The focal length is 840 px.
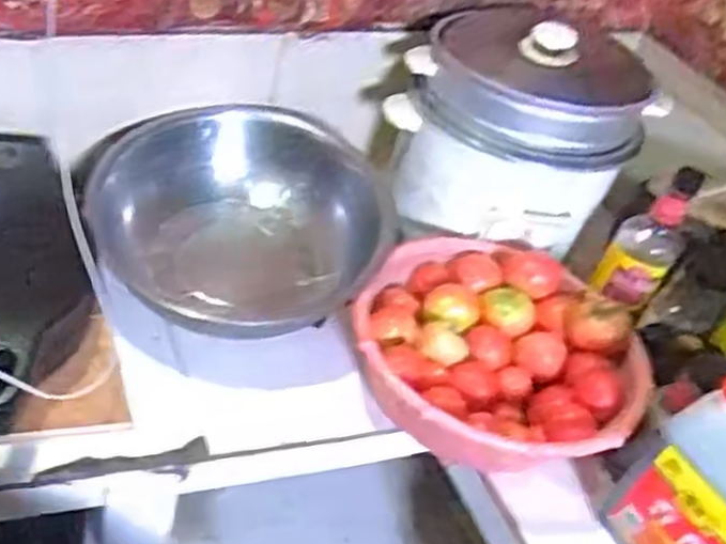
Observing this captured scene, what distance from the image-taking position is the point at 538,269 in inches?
43.27

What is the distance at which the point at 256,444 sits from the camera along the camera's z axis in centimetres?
92.8

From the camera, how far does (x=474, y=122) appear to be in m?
1.106

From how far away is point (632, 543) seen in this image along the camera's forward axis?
3.033 feet

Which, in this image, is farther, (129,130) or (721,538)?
(129,130)

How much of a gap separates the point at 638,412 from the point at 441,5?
0.602m

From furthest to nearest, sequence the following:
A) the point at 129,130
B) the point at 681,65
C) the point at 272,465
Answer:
1. the point at 681,65
2. the point at 129,130
3. the point at 272,465

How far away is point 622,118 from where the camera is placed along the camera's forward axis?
108.6 cm

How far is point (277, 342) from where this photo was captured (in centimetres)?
104.6

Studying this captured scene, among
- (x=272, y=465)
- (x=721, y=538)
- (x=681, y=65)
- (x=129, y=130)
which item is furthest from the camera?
(x=681, y=65)

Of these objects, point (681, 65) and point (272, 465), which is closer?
point (272, 465)

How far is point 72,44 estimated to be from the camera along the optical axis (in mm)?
1010

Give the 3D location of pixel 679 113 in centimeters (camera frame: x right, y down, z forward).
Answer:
(43.1, -22.2, 131.5)

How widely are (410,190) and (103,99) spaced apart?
0.421 metres

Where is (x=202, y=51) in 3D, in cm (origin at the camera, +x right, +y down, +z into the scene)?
(-21.5, -29.1, 109.9)

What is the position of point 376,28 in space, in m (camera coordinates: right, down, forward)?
(0.011, -0.331, 1.181)

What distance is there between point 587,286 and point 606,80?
25.7cm

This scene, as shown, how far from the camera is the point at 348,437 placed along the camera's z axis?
38.39 inches

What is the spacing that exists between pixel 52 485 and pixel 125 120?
20.25 inches

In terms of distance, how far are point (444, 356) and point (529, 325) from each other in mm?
135

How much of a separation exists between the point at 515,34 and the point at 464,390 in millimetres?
475

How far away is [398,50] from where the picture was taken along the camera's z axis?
121.2cm

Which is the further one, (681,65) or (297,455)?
(681,65)
